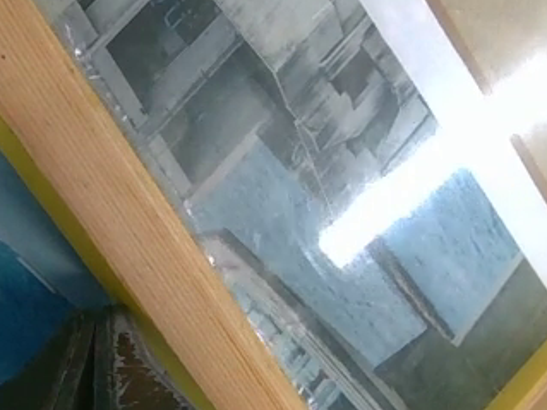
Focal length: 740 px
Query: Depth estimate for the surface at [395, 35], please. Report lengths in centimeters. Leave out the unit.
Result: 18.3
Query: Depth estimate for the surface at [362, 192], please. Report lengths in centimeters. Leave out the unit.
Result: 18.4
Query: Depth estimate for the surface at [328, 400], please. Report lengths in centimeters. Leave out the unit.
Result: 18.7
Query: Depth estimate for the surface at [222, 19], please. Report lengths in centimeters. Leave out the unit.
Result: 15.5
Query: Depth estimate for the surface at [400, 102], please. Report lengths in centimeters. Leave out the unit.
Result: 18.6
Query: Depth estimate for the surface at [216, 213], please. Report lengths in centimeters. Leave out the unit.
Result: 16.2
